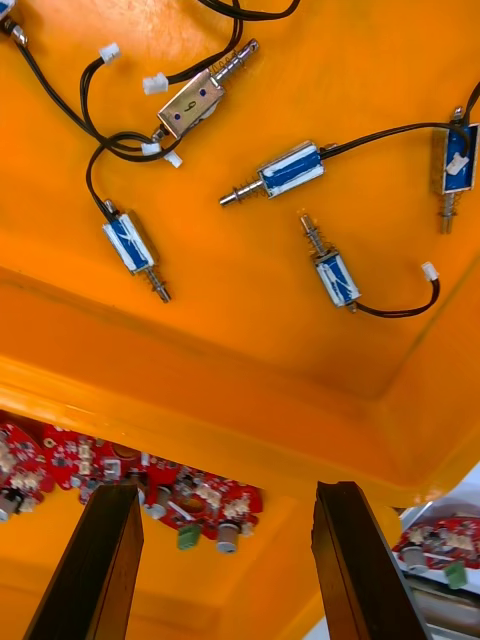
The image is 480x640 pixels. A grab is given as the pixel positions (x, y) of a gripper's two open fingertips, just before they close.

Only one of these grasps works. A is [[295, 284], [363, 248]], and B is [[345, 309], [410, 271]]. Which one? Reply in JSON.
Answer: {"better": "A", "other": "slips"}

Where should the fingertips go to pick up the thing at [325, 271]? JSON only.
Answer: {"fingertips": [[293, 274], [355, 239]]}

